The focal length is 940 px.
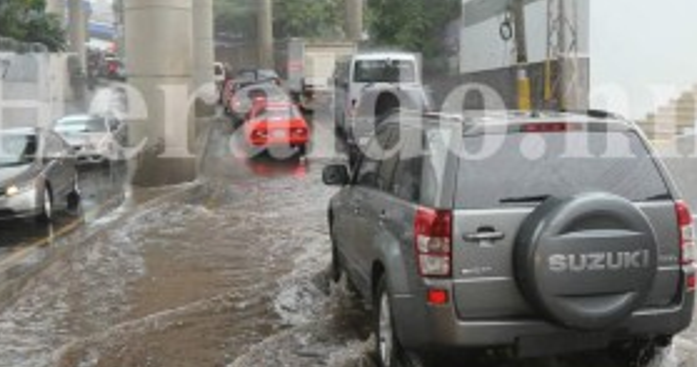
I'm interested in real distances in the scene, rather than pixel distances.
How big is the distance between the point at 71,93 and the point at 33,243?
91.6 feet

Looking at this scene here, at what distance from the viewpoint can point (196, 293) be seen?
841 centimetres

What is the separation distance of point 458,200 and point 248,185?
12.0m

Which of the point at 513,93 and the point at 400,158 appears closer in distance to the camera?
the point at 400,158

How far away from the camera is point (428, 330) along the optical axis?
5.03 m

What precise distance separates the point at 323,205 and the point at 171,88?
4704mm

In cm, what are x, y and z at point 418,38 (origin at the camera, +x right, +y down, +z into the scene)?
(313, -650, 4179)

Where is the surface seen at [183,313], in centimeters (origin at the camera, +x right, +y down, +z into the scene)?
(-135, 106, 767)

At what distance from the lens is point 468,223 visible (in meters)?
4.98

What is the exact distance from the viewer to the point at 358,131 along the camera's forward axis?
20774 mm

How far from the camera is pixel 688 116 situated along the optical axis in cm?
1996

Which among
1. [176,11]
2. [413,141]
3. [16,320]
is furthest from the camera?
[176,11]

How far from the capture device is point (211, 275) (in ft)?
30.1

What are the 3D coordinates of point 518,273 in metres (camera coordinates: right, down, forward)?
(0.89, 0.47, 4.94)

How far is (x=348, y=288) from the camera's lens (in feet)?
26.6

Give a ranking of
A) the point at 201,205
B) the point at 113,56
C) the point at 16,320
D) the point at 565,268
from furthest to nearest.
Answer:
the point at 113,56 > the point at 201,205 > the point at 16,320 > the point at 565,268

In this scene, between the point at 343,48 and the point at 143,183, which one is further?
the point at 343,48

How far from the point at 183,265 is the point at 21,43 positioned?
25.1 metres

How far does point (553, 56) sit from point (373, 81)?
13.7ft

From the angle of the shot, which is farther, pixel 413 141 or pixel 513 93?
pixel 513 93

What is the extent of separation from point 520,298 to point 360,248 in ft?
5.71

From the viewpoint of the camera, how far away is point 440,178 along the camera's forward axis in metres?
5.19

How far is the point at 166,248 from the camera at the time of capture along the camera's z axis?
35.3 ft
